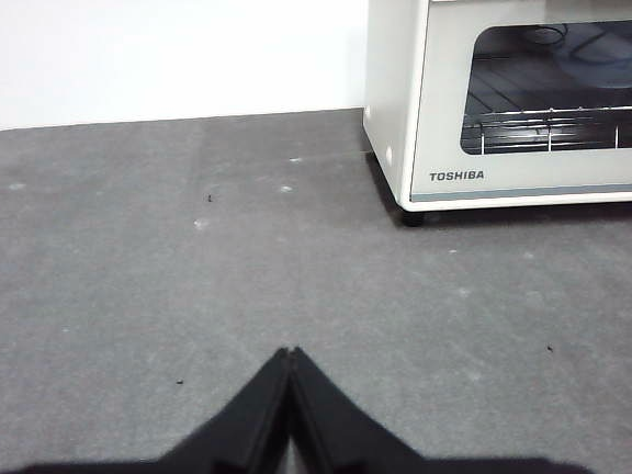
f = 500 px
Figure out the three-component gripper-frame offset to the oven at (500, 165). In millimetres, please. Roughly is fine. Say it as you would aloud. One hundred fifty-nine millimetres to the right, nine millimetres up, two hundred seventy-six millimetres forward
